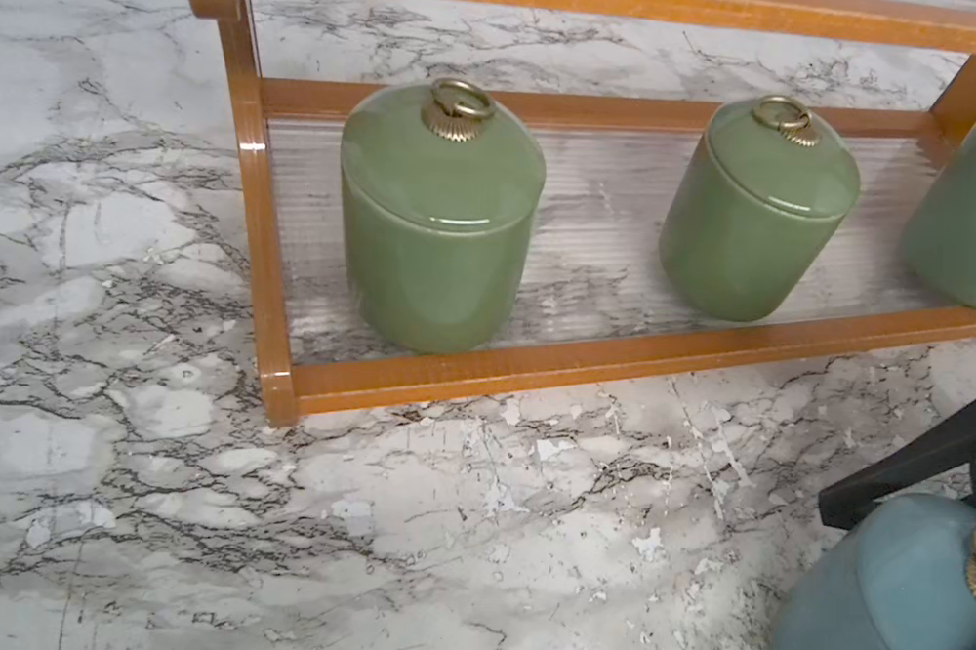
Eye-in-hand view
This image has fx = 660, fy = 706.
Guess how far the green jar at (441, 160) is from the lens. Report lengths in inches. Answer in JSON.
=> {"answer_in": 8.9}
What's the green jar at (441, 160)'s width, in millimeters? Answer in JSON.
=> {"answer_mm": 69}
